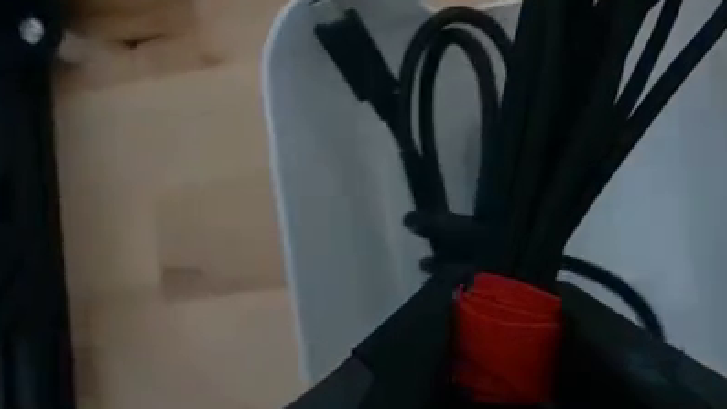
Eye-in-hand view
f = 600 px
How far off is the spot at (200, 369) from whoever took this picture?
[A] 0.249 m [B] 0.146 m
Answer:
[A]
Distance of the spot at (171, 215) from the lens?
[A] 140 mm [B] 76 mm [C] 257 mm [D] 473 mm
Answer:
[C]
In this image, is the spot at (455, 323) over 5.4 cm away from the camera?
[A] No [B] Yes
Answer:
[B]
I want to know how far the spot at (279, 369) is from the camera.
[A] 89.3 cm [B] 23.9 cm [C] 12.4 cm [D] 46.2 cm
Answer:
[B]
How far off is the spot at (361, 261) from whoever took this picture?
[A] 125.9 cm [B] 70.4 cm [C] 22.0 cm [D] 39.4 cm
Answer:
[C]
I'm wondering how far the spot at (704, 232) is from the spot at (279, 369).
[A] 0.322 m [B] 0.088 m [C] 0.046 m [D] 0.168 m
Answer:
[D]
